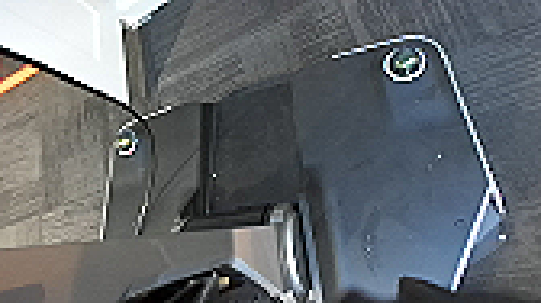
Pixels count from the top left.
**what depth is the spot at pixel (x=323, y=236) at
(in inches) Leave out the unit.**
15.4

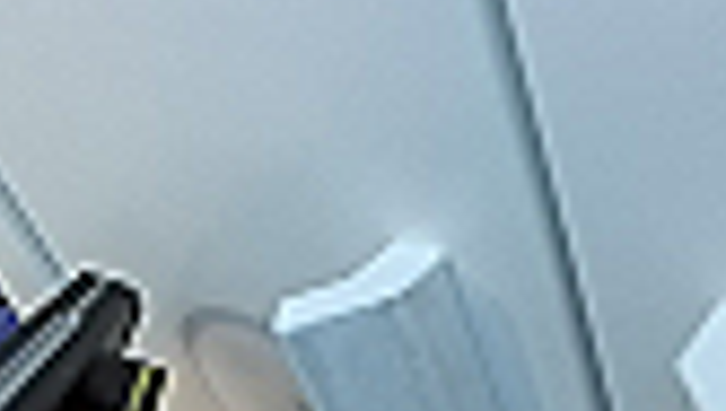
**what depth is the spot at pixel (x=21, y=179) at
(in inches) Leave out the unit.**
12.3

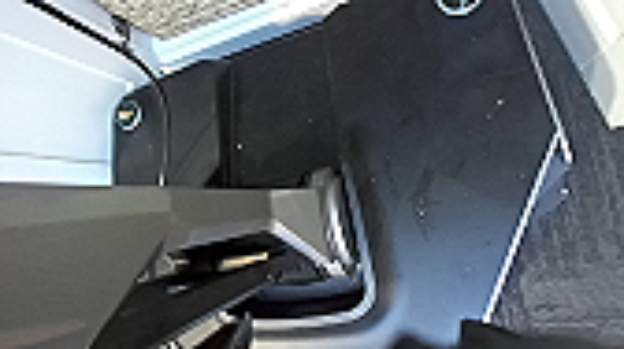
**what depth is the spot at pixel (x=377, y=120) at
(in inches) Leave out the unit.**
16.2

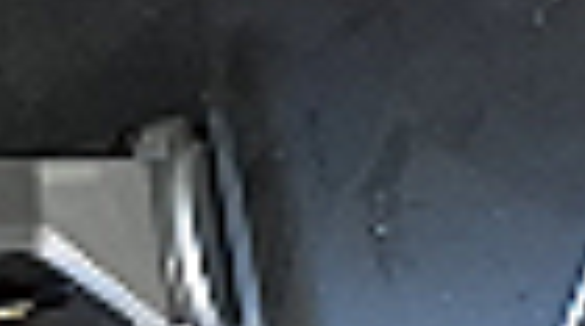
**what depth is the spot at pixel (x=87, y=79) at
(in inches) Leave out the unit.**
18.4

